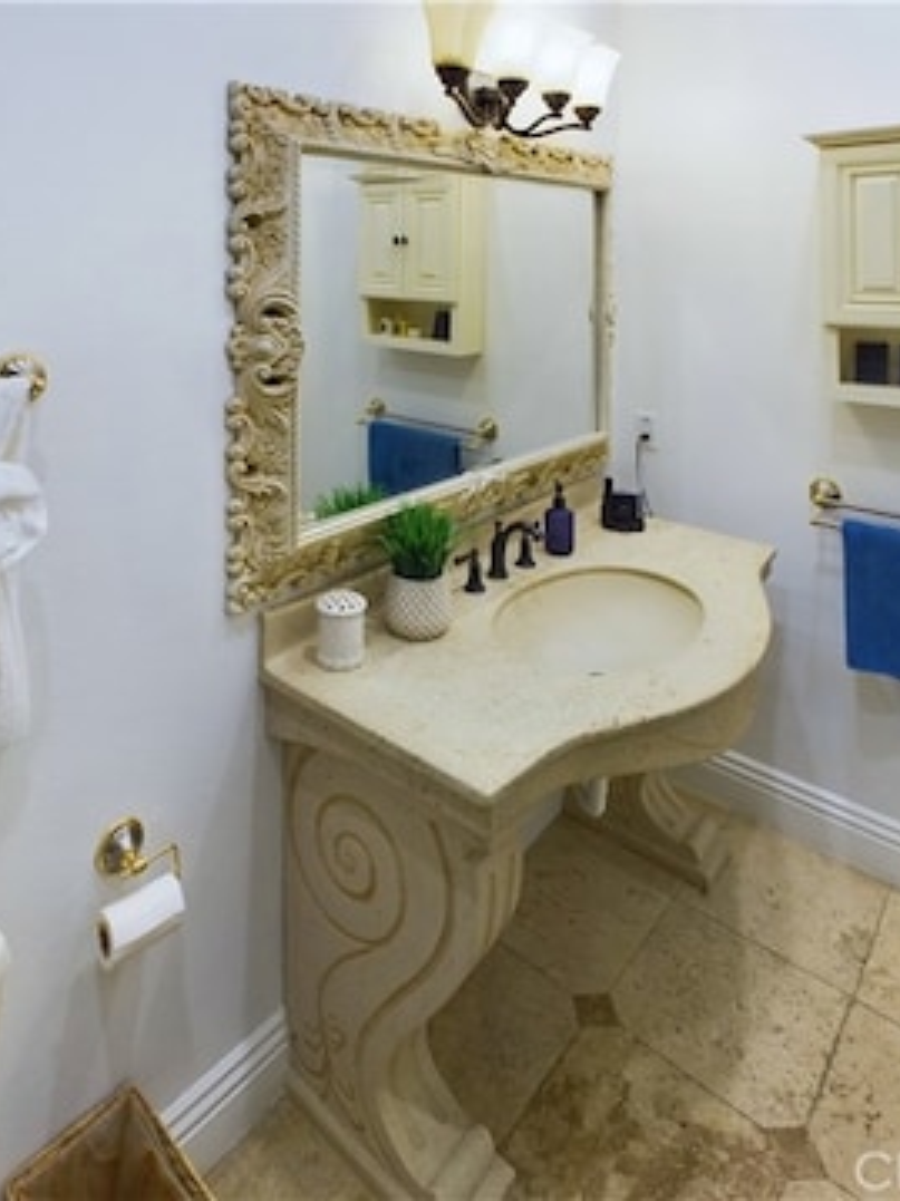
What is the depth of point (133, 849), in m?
1.27
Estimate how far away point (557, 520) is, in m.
1.93
